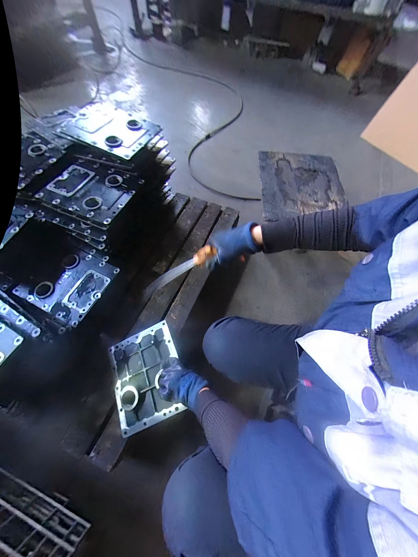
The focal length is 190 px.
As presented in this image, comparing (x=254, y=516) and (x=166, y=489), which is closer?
(x=254, y=516)

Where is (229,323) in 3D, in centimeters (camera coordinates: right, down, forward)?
(4.4, 9.8, 41.4)

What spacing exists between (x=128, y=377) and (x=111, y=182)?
2.069ft

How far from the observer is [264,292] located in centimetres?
92.4

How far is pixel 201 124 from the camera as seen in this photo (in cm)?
172.3

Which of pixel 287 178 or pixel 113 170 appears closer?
pixel 113 170

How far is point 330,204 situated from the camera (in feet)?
2.48

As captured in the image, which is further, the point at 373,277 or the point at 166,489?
the point at 166,489

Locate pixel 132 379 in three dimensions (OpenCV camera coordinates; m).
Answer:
(-0.227, 0.300, 0.567)

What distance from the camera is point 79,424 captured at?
53.6 cm

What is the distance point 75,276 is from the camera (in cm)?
62.8

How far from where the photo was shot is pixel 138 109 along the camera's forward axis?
1.77 meters

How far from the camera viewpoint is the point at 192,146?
1.44 meters

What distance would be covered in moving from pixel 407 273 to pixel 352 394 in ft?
0.42

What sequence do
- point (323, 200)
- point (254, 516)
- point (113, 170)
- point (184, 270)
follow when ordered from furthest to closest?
1. point (323, 200)
2. point (113, 170)
3. point (184, 270)
4. point (254, 516)

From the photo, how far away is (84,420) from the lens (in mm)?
541

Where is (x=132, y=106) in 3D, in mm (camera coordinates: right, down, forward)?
(-704, -1583, 1755)

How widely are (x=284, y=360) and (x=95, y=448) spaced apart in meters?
0.57

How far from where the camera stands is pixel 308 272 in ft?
2.92

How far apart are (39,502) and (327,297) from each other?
111.0cm

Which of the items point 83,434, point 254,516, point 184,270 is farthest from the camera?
point 83,434

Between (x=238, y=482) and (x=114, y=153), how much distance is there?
808 mm

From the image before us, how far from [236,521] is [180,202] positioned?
1005 millimetres
